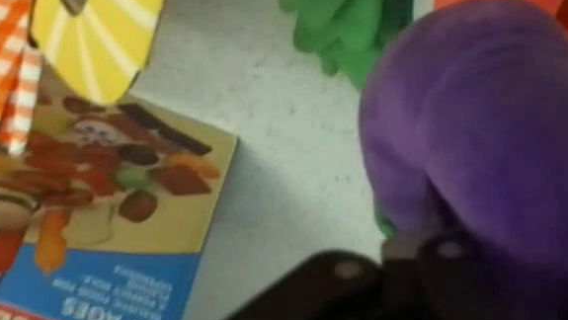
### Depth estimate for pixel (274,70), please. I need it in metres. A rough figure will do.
0.33 metres from the camera.

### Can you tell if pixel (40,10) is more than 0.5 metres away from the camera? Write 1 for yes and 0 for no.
0

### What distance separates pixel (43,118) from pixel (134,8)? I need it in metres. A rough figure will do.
About 0.17 metres, straight-line.

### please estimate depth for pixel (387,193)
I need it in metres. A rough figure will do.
Looks like 0.16 metres.

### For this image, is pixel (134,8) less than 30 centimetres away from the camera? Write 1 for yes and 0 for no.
1

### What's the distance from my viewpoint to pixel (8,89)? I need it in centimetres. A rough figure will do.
The camera is 24 centimetres from pixel (8,89).

